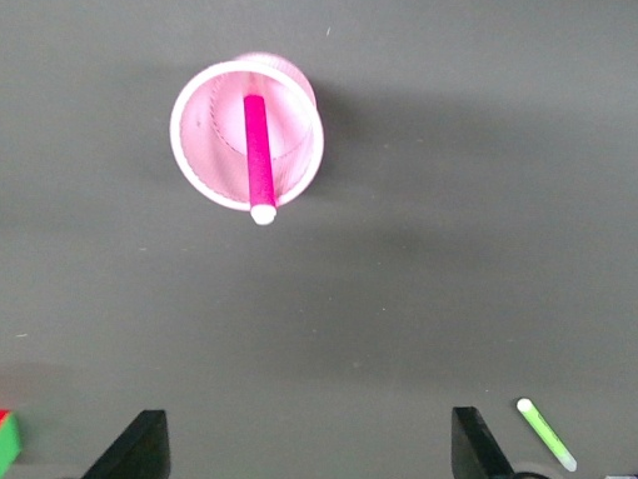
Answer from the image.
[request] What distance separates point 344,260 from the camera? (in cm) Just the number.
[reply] 43.5
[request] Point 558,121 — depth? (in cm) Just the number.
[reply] 38.2
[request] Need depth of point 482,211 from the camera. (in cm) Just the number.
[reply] 41.5
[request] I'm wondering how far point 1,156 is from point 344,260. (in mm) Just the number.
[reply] 288
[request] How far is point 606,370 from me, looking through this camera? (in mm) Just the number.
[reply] 495
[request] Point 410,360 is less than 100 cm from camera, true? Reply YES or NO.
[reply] YES.
